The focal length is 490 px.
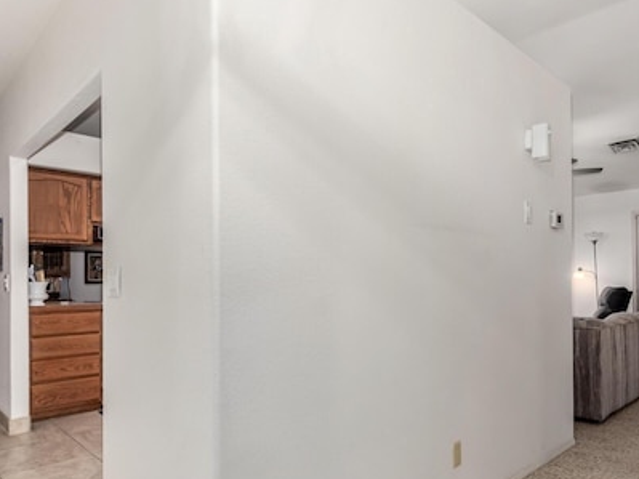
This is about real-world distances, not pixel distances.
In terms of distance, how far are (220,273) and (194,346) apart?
0.84 feet

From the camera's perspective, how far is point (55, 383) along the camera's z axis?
3786 millimetres

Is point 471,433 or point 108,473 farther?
point 471,433

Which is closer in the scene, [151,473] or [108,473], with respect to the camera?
[151,473]

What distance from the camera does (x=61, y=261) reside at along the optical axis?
5941 millimetres

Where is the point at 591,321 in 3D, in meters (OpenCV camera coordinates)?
(2.23, 0.68, 4.07)

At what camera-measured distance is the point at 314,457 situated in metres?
1.61

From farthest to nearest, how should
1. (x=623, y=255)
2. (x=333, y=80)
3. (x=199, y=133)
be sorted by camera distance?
(x=623, y=255) → (x=333, y=80) → (x=199, y=133)

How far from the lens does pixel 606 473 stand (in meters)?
2.76

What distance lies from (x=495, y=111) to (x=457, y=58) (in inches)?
16.1

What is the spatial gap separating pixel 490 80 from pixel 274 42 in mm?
1487

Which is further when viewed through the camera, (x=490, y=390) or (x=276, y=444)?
(x=490, y=390)

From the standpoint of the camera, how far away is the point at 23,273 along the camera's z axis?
3.58 meters

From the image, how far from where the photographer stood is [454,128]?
2387 millimetres

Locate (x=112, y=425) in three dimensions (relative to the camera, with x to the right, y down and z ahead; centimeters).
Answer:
(-85, 77, 194)

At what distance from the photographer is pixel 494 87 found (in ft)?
8.84

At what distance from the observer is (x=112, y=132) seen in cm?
200

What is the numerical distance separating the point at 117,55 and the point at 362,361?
1.54 m

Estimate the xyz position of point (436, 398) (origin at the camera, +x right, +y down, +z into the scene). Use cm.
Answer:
(51, 70, 213)

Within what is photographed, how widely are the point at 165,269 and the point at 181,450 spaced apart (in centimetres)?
59

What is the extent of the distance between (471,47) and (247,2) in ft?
4.63

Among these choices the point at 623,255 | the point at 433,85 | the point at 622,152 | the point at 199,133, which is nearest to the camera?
the point at 199,133

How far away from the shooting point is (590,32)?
3.05 metres
